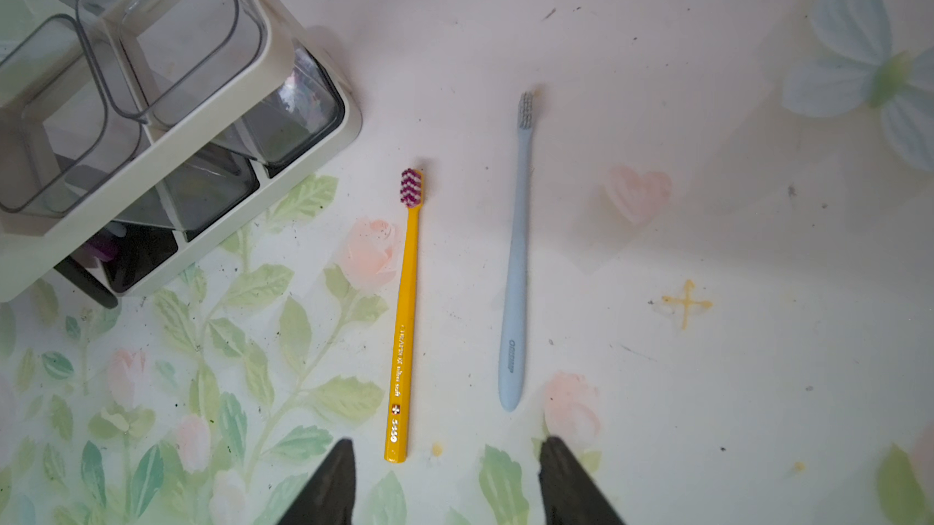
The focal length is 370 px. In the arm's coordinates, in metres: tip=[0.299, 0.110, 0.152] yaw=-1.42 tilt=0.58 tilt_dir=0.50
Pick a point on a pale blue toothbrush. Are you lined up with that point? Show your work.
Pale blue toothbrush: pixel (514, 320)
Going straight down, the gripper lands at: (499, 347)
Error right in the picture ≈ 0.009 m
Error up in the picture ≈ 0.016 m
Picture right, in the arm's axes = (cos(yaw), sin(yaw)) = (cos(-1.42), sin(-1.42)) = (0.150, -0.989)
Picture up, in the arm's axes = (-sin(yaw), cos(yaw)) = (0.989, 0.150)
Move = error right · picture right + error up · picture up = 0.009 · (0.150, -0.989) + 0.016 · (0.989, 0.150) = (0.017, -0.007) m
Goal = tip + move = (0.299, 0.110) + (0.017, -0.007) = (0.316, 0.103) m
Distance to move = √(0.017² + (-0.007)²) = 0.018 m
Lined up (within 0.02 m)? 0.018 < 0.02, so yes
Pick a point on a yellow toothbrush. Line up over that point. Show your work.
Yellow toothbrush: pixel (396, 439)
Going straight down, the gripper lands at: (499, 347)
Error right in the picture ≈ -0.065 m
Error up in the picture ≈ -0.056 m
Picture right, in the arm's axes = (cos(yaw), sin(yaw)) = (cos(-1.42), sin(-1.42)) = (0.150, -0.989)
Picture up, in the arm's axes = (-sin(yaw), cos(yaw)) = (0.989, 0.150)
Move = error right · picture right + error up · picture up = -0.065 · (0.150, -0.989) + (-0.056) · (0.989, 0.150) = (-0.065, 0.056) m
Goal = tip + move = (0.299, 0.110) + (-0.065, 0.056) = (0.234, 0.166) m
Distance to move = √((-0.065)² + 0.056²) = 0.086 m
Lined up already (within 0.02 m)? 0.086 ≥ 0.02, so no
